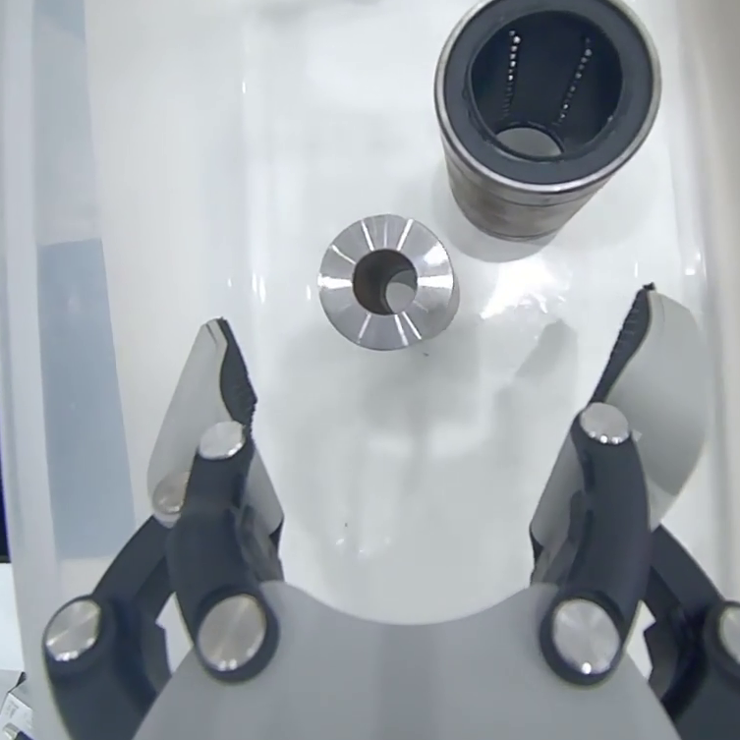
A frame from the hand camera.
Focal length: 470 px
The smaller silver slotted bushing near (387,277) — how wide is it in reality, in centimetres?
Around 3.7 centimetres across.
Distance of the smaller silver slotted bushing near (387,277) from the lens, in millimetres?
It's roughly 137 millimetres from the lens.
